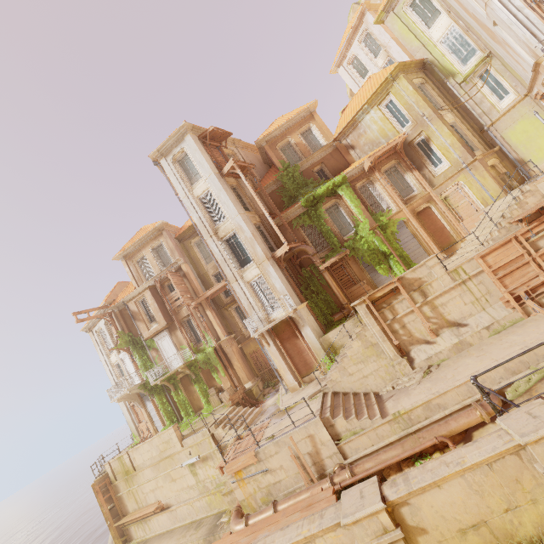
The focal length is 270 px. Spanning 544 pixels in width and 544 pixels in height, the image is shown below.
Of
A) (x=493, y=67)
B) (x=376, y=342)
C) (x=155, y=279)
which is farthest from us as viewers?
(x=155, y=279)

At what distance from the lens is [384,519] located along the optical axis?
11.2ft

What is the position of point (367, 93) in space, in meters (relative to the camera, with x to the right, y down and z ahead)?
(7.36, -13.77, 20.94)

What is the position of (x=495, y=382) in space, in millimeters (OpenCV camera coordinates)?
(8722, 4336, 10633)

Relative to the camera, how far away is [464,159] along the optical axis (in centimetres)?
1791

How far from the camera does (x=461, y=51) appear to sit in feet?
62.2

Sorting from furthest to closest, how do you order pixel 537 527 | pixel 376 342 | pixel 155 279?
pixel 155 279 → pixel 376 342 → pixel 537 527

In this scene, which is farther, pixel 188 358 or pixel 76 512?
pixel 76 512

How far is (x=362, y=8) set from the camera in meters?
26.6

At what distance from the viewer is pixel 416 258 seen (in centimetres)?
1953

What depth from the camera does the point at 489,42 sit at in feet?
55.9

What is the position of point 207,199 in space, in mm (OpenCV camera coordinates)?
(-4874, -5519, 20656)

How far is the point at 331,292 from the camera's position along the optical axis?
19.7 metres

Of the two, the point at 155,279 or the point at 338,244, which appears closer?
the point at 338,244

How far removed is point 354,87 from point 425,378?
31582 millimetres

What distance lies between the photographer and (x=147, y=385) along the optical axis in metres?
24.6

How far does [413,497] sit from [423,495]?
5.1 inches

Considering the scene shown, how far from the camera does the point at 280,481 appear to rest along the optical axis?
483 inches

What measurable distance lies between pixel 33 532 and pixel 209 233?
10037cm

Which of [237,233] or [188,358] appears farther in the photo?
[188,358]

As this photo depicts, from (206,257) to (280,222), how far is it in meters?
9.44

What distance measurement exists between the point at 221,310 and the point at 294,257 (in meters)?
9.55

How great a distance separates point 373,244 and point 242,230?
9.48 meters
